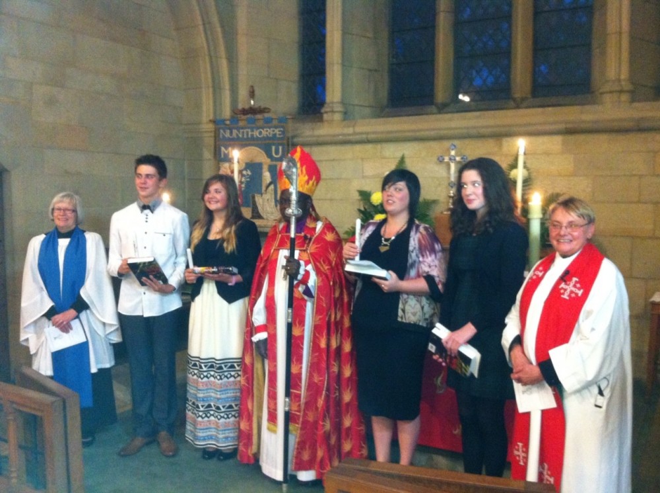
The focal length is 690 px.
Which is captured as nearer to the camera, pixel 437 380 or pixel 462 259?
pixel 462 259

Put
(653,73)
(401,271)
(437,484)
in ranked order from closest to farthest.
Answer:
1. (437,484)
2. (401,271)
3. (653,73)

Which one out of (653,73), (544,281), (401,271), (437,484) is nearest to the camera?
(437,484)

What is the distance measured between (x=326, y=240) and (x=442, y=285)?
0.63 metres

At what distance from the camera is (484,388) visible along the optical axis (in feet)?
8.75

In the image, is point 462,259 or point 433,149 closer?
point 462,259

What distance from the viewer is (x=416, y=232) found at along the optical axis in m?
3.01

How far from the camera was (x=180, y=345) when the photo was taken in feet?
18.1

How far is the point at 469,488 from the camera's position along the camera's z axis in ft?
5.14

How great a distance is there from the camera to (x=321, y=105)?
669 cm

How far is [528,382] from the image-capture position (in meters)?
2.46

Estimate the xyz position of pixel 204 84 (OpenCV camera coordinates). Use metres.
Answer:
(-1.14, -1.47, 6.32)

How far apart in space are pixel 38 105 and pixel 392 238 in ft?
10.9

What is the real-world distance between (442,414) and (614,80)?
2940mm

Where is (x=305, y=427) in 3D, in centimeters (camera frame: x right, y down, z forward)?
(-11, 84, 321)

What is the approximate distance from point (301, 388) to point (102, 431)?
58.1 inches

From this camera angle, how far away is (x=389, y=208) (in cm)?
300

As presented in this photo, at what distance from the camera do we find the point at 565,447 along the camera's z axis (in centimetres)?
241

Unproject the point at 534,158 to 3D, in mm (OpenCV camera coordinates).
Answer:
(1531, -660, 5184)

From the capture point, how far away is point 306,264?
10.6 ft

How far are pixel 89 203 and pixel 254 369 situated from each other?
2786 millimetres

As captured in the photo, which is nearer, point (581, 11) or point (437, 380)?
point (437, 380)

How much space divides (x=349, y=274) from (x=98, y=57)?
11.4 feet
